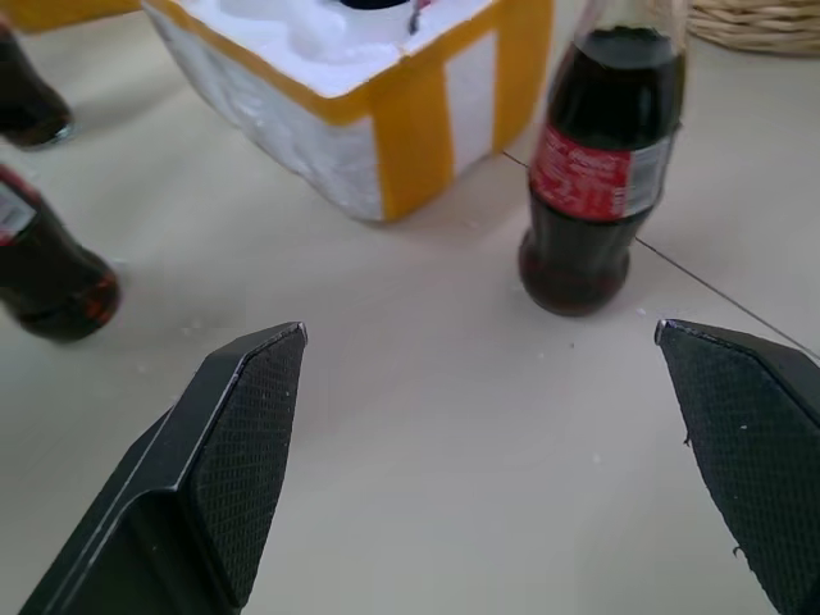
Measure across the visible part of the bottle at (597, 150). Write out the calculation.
True span ~ 4.8 cm
Edges: (540, 136), (665, 168)
Span in pixels = sqrt((665 - 540)**2 + (168 - 136)**2) = 129 px
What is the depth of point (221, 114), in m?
0.399
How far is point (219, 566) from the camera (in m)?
0.062
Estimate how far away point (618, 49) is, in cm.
16.6
